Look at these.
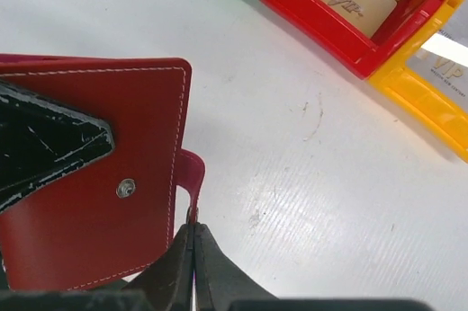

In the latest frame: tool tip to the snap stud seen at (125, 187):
34 millimetres.
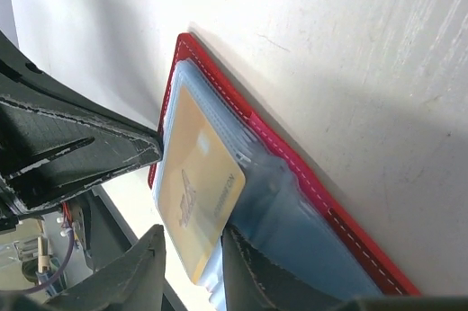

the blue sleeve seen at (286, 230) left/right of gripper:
Right.
